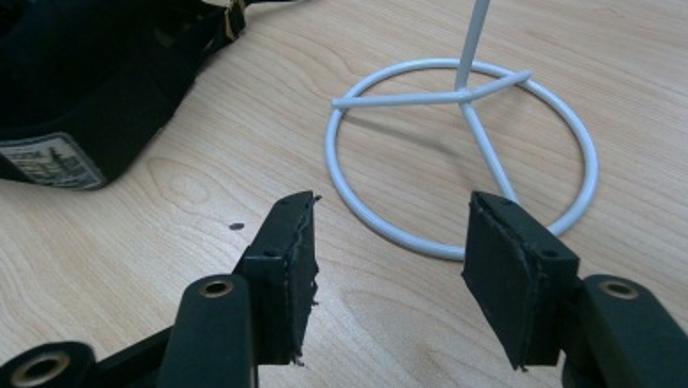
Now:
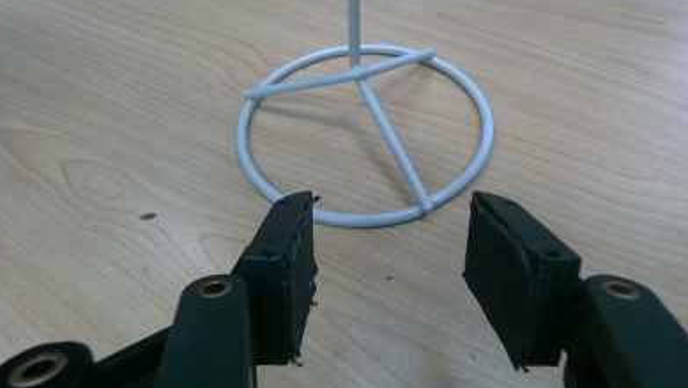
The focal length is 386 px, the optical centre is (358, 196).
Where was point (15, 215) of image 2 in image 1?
[103, 211]
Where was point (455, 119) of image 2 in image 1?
[553, 150]
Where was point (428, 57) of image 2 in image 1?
[524, 80]
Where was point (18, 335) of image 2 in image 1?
[113, 340]
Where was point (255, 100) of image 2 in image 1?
[342, 109]
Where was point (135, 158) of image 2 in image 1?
[220, 161]
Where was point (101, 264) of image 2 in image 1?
[191, 273]
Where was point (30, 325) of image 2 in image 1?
[124, 330]
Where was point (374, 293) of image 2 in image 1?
[477, 335]
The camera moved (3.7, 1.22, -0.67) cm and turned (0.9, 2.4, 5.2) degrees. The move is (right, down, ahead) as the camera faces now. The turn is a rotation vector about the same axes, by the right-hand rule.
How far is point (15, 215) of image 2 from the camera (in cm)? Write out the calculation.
Match in image 1: (103, 211)
Lens distortion: small
Without the rotation = (103, 211) rotated by (-0.9, -2.4, -5.2) degrees = (82, 242)
Parallax in x = 82 - 15 = 67 px
Pixels from centre = 82 - 358 = -276 px
Depth = (focal length * move right - pixels from centre * move ahead) / parallax = (386 * 3.7 - (-276) * (-0.67)) / 67 = (1428.2 - 184.92) / 67 = 1243.28 / 67 = 18.6 cm
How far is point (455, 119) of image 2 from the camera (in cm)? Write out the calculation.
Match in image 1: (553, 150)
Lens distortion: small
Without the rotation = (553, 150) rotated by (-0.9, -2.4, -5.2) degrees = (528, 141)
Parallax in x = 528 - 455 = 73 px
Pixels from centre = 528 - 358 = 170 px
Depth = (focal length * move right - pixels from centre * move ahead) / parallax = (386 * 3.7 - 170 * (-0.67)) / 73 = (1428.2 - (-113.9)) / 73 = 1542.1 / 73 = 21.1 cm
